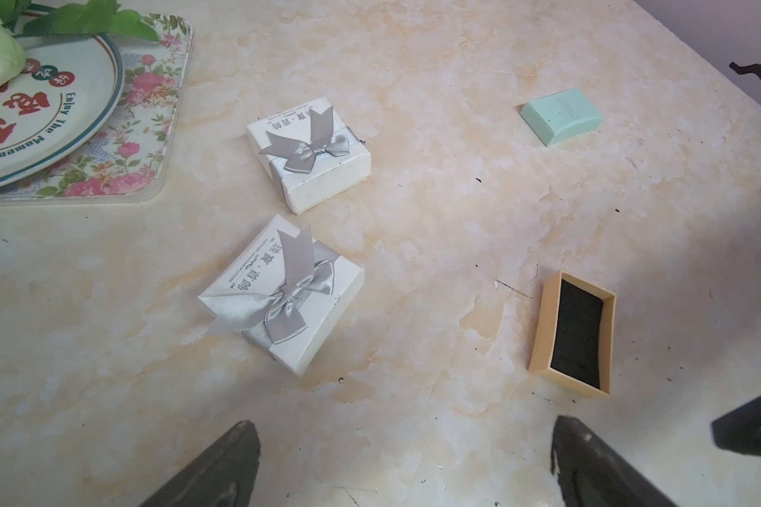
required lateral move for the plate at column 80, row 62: Left.
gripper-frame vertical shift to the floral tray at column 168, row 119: Up by 2.8 inches.
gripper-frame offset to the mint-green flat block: Right by 6.9 inches / up by 2.8 inches / forward by 12.3 inches.
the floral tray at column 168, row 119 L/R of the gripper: Left.
